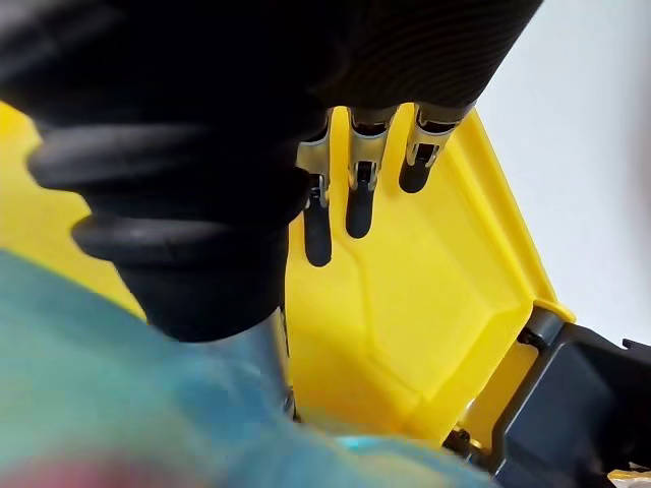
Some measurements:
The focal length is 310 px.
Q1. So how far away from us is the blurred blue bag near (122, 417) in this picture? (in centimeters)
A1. Roughly 7.1 cm.

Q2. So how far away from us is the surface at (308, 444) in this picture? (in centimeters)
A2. Roughly 8.8 cm.

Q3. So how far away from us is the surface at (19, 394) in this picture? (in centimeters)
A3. Roughly 7.6 cm.

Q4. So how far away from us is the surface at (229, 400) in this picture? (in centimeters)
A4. Roughly 8.0 cm.

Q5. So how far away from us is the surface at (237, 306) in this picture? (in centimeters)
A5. Roughly 6.6 cm.

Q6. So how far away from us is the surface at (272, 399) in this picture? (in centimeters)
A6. Roughly 8.1 cm.

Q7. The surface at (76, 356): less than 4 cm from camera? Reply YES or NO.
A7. NO.

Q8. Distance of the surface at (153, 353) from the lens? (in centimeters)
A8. Roughly 8.8 cm.

